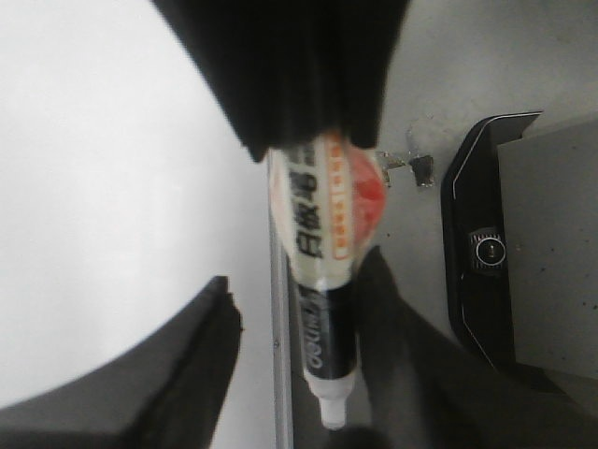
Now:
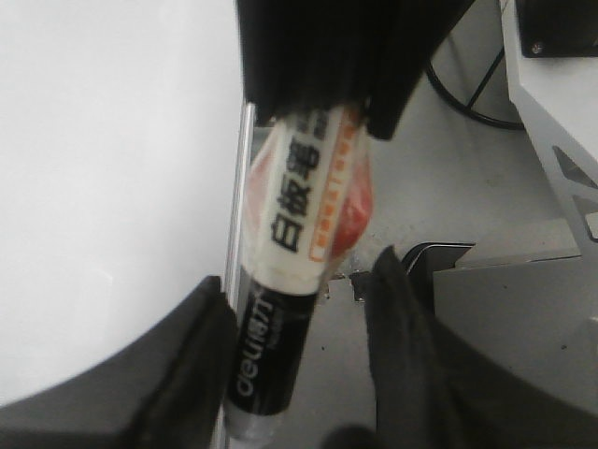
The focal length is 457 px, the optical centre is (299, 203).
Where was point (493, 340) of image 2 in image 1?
[564, 204]
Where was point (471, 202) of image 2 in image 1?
[540, 65]
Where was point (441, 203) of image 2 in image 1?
[505, 71]
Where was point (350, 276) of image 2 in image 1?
[411, 162]
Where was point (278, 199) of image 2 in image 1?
moved
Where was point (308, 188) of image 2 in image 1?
moved
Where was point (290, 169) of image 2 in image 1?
moved
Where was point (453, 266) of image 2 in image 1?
[520, 136]
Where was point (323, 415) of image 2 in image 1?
hidden
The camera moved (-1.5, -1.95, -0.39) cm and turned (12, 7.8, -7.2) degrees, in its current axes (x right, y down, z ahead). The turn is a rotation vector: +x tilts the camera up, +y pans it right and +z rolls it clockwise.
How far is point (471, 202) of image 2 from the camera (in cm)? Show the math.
In image 1: (540, 65)
Lens distortion: small
With the camera's turn undone = (540, 65) rotated by (-12, -7.8, 7.2) degrees = (467, 194)
Disparity in y = 194 - 202 = -8 px, too small to triangulate
Estimated depth ~ 118.0 cm
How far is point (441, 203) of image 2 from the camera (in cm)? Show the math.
In image 1: (505, 71)
Lens distortion: small
With the camera's turn undone = (505, 71) rotated by (-12, -7.8, 7.2) degrees = (437, 195)
Disparity in y = 195 - 203 = -8 px, too small to triangulate
Estimated depth ~ 118.1 cm
